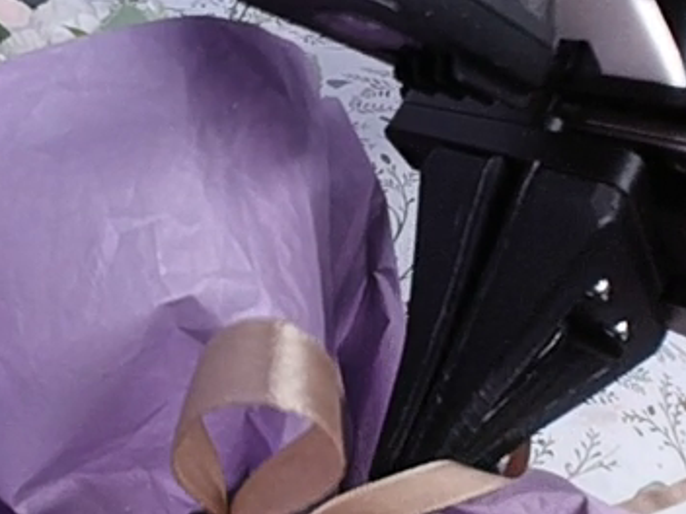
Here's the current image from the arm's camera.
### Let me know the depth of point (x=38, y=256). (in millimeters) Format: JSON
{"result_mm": 106}

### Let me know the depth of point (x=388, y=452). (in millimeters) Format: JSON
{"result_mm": 143}

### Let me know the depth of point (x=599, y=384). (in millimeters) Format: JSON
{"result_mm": 159}

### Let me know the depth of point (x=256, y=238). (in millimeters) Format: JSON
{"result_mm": 127}

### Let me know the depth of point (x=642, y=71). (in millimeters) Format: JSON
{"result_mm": 131}

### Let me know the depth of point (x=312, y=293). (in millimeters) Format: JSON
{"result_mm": 137}

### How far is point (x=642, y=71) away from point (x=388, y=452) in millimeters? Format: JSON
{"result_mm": 99}

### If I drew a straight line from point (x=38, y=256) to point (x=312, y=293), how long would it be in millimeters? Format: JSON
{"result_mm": 56}

